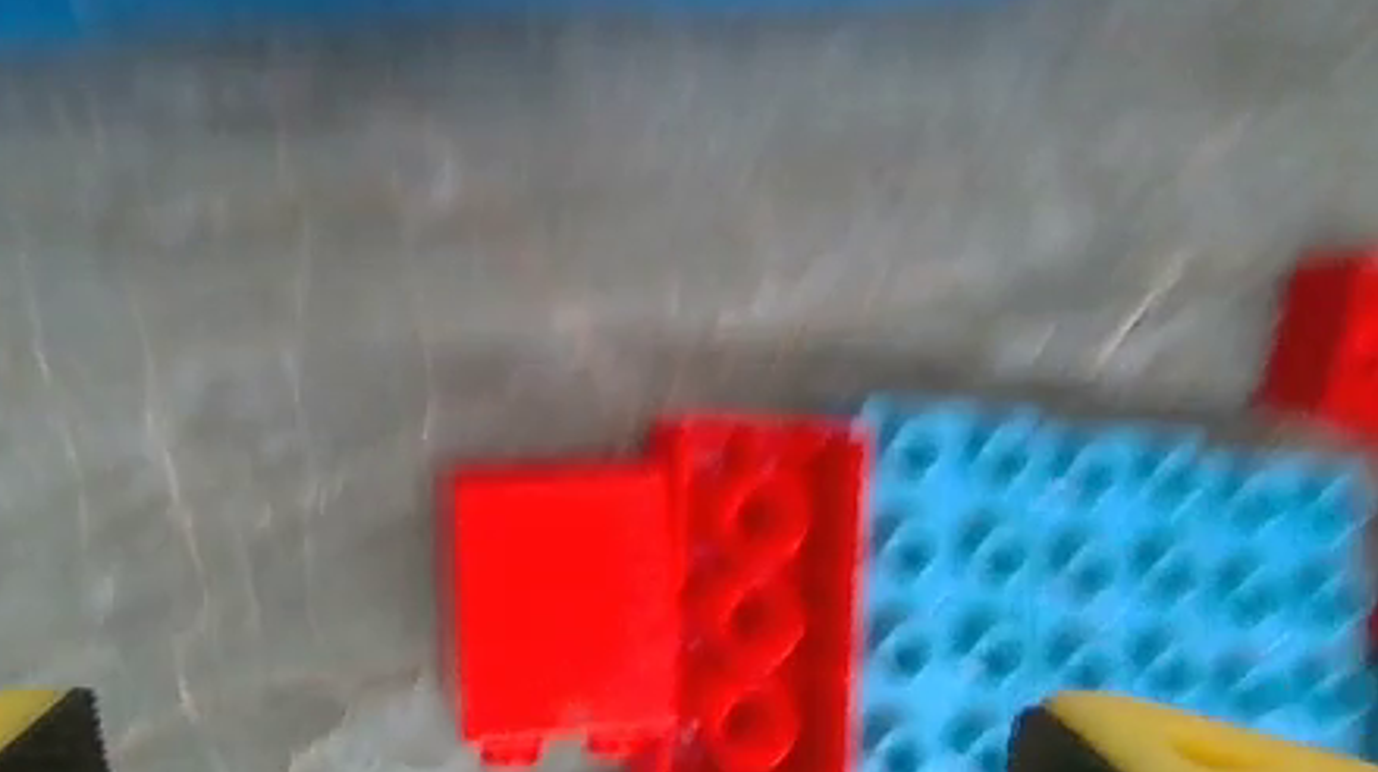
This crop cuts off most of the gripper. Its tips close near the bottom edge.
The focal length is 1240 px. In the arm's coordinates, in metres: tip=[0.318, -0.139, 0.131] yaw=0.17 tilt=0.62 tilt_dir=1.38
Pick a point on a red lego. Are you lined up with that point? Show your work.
Red lego: pixel (560, 557)
Where the gripper would land if lowered straight down: (395, 589)
Error right in the image ≈ 0.020 m
Error up in the image ≈ 0.007 m
Image right, in the arm's axes = (cos(yaw), sin(yaw)) = (cos(0.17), sin(0.17)) = (0.986, 0.169)
Image up, in the arm's axes = (-sin(yaw), cos(yaw)) = (-0.169, 0.986)
Move = error right × image right + error up × image up = 0.020 × (0.986, 0.169) + 0.007 × (-0.169, 0.986) = (0.019, 0.010) m
New position = tip + move = (0.318, -0.139) + (0.019, 0.010) = (0.337, -0.129) m
Distance to move = √(0.019² + 0.010²) = 0.021 m
Lined up (within 0.02 m)? 0.021 ≥ 0.02, so no
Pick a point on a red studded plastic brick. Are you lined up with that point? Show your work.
Red studded plastic brick: pixel (767, 491)
Where the gripper would land if lowered straight down: (395, 589)
Error right in the image ≈ 0.057 m
Error up in the image ≈ 0.016 m
Image right, in the arm's axes = (cos(yaw), sin(yaw)) = (cos(0.17), sin(0.17)) = (0.986, 0.169)
Image up, in the arm's axes = (-sin(yaw), cos(yaw)) = (-0.169, 0.986)
Move = error right × image right + error up × image up = 0.057 × (0.986, 0.169) + 0.016 × (-0.169, 0.986) = (0.053, 0.025) m
New position = tip + move = (0.318, -0.139) + (0.053, 0.025) = (0.371, -0.114) m
Distance to move = √(0.053² + 0.025²) = 0.059 m
Lined up (within 0.02 m)? 0.059 ≥ 0.02, so no
